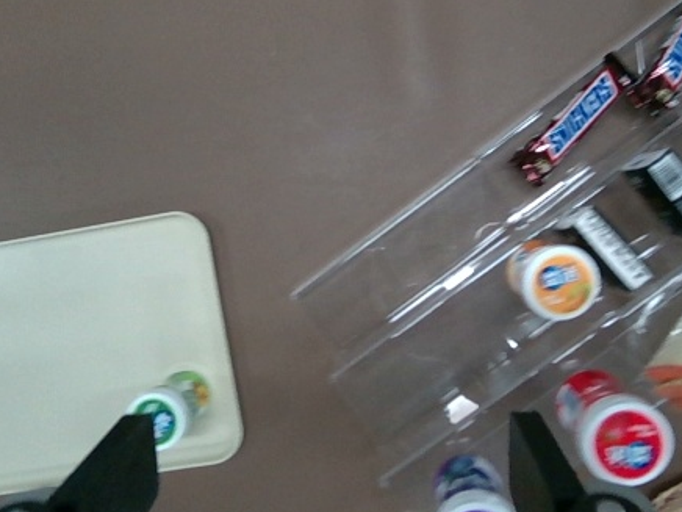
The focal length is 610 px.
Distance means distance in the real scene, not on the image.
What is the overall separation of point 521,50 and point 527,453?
0.546m

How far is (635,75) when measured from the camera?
0.568 metres

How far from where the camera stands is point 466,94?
595 millimetres

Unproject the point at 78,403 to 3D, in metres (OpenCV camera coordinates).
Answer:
(-0.279, 0.156, 0.671)

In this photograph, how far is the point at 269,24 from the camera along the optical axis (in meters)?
0.613

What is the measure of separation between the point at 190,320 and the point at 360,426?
0.688 feet

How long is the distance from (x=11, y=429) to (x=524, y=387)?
1.797 feet

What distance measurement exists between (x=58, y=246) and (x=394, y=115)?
1.258ft

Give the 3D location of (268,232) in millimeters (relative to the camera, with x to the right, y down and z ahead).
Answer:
(-75, -25, 633)

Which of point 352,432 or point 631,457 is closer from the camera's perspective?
point 631,457

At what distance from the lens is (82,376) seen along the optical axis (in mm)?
668

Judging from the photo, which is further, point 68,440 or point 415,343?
point 68,440

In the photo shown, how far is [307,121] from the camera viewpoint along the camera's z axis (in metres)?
0.618

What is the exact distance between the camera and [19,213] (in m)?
0.664

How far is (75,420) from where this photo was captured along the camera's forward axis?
67.3 cm

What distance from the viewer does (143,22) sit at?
63.0cm

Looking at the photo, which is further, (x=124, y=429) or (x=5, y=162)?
(x=5, y=162)
